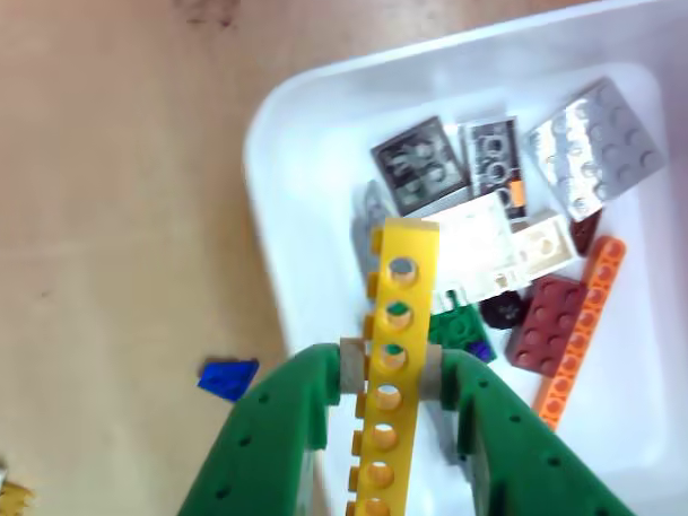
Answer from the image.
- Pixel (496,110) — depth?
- About 0.220 m
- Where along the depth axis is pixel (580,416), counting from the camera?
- About 0.248 m
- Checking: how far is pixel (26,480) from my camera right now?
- About 0.262 m
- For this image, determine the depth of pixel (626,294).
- About 0.234 m
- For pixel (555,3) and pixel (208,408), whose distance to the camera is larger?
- Pixel (208,408)
